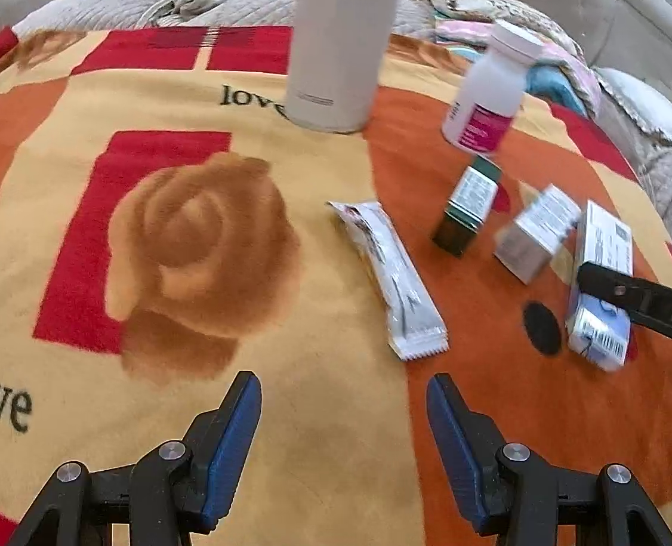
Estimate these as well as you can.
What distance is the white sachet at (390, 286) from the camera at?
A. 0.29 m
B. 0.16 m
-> B.
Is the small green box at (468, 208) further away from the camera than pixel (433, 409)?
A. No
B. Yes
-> B.
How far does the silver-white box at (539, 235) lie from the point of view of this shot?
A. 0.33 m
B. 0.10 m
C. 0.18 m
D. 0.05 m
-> C.
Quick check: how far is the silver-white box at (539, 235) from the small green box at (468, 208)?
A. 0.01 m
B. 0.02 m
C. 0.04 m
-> C.
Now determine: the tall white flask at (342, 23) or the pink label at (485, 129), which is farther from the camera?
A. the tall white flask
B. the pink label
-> B.
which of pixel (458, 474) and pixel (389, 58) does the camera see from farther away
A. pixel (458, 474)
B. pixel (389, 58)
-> B.
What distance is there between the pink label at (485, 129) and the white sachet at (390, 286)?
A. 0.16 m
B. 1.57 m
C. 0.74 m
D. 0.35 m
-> A.
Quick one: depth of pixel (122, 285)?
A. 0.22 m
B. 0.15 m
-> B.
